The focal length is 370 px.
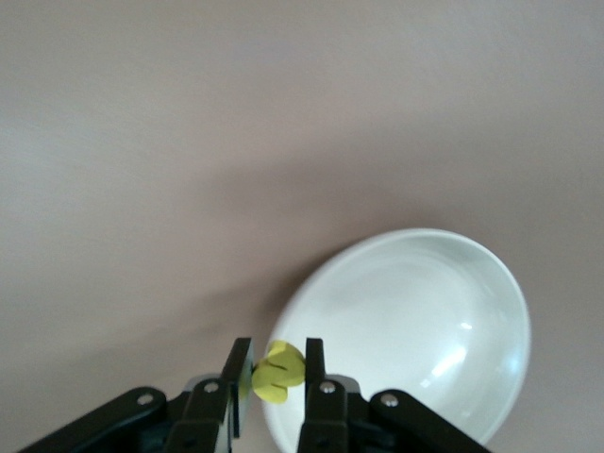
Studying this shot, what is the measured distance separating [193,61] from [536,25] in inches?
9.23

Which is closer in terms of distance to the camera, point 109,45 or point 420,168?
point 109,45

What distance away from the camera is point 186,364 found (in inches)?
9.52

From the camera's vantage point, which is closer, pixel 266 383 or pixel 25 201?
pixel 266 383

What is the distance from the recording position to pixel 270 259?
24.1 centimetres

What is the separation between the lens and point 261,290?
24.3 cm

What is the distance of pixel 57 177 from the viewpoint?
207 millimetres

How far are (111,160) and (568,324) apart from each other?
1.213ft

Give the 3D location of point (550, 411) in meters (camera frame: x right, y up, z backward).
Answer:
(0.218, -0.163, -0.320)

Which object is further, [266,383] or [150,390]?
[266,383]

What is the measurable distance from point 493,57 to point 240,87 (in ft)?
0.575

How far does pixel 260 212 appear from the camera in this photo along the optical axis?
0.770 feet

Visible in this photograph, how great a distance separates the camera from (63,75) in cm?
19.9

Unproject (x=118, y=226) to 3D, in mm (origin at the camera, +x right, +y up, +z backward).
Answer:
(-112, 1, -218)

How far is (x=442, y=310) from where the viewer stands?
0.270m

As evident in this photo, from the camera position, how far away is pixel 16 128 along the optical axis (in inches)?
7.80

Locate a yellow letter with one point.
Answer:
[279,373]

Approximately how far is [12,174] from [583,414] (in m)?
0.479
